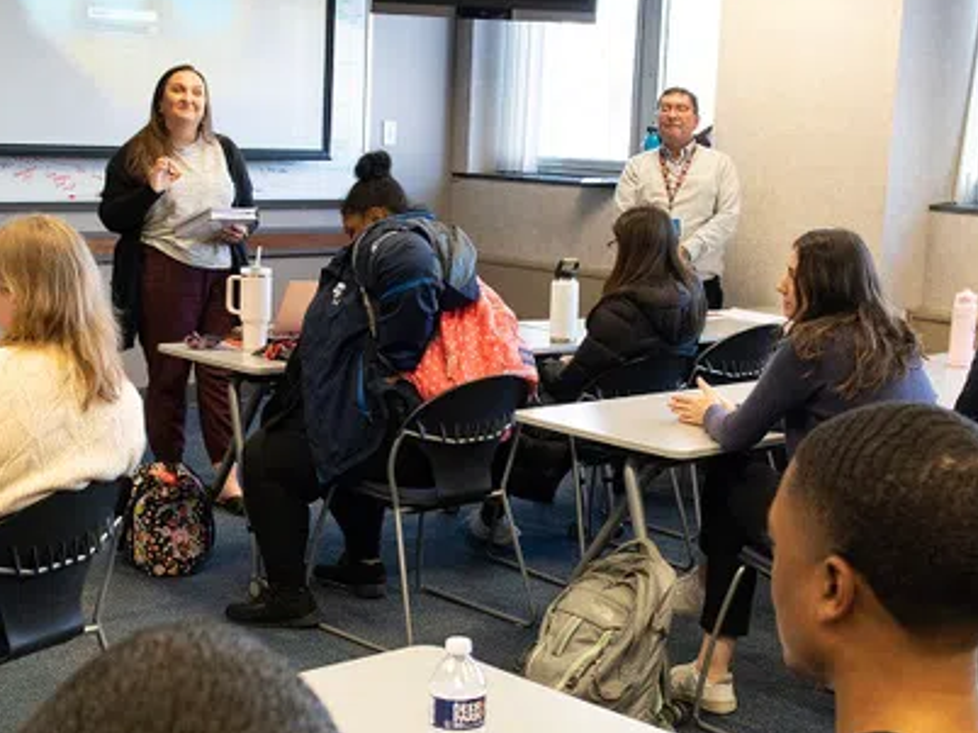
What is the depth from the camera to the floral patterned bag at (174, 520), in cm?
493.0
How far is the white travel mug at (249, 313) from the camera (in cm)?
484.0
